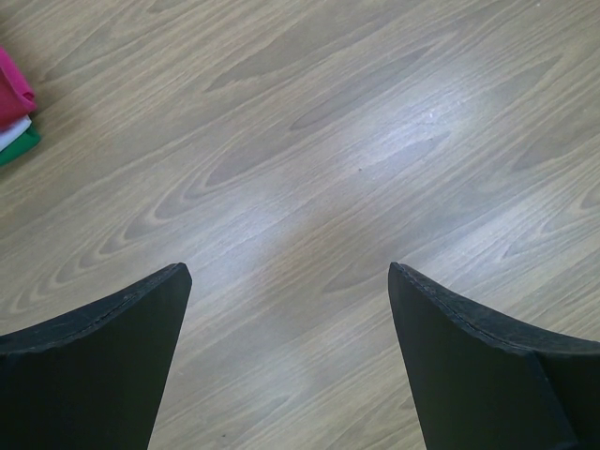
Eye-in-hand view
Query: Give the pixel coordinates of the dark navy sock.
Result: not visible
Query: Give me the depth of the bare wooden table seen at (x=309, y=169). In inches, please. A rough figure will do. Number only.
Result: 14
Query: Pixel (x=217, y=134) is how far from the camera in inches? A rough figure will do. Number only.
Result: 14
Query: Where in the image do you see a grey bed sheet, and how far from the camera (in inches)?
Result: no grey bed sheet visible
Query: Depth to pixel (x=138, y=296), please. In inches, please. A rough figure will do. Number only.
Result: 4
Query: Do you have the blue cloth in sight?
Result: no
